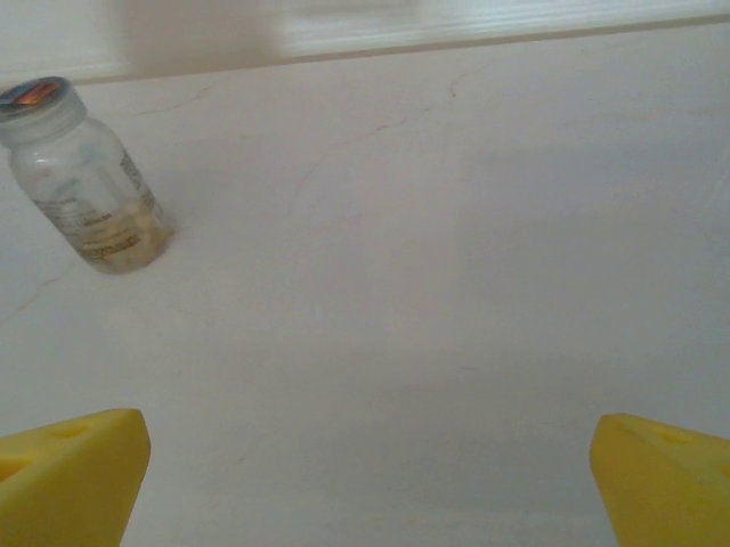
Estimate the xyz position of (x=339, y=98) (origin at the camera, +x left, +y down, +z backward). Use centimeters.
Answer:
(1.8, -13.6, -34.9)

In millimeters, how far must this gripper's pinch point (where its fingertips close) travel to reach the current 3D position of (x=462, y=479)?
83

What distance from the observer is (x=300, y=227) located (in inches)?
10.12

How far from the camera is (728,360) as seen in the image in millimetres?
173

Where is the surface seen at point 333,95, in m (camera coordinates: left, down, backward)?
(0.023, -0.141, -0.354)

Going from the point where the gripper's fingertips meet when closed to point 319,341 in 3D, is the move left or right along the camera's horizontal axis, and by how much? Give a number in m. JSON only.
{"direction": "left", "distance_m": 0.021}

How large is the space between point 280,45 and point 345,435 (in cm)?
36.9

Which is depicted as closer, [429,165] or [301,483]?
[301,483]

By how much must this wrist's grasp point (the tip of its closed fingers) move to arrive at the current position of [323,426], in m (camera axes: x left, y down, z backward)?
(0.017, 0.027, -0.084)

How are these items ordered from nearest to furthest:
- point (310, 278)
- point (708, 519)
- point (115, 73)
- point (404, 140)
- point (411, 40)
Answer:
point (708, 519)
point (310, 278)
point (404, 140)
point (411, 40)
point (115, 73)

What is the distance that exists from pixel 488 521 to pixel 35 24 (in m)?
0.542

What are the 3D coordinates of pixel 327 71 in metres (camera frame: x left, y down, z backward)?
(0.030, -0.173, -0.381)

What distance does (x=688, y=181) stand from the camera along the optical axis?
0.241 metres

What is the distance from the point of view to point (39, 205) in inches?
8.63

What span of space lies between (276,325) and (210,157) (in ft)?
0.541

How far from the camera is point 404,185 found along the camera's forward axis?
0.269 m

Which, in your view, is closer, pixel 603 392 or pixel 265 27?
pixel 603 392

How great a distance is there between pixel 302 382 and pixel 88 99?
378mm

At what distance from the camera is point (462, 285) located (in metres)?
0.214

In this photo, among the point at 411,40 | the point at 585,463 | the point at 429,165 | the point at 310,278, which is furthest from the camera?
the point at 411,40

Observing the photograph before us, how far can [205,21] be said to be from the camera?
0.401 m

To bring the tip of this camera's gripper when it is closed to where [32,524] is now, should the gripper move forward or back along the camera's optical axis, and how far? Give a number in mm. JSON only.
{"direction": "back", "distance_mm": 29}

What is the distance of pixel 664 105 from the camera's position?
11.34 inches

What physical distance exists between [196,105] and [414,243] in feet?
0.819

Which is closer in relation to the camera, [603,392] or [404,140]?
[603,392]

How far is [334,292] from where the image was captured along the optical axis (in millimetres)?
222

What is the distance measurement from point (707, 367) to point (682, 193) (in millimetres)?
107
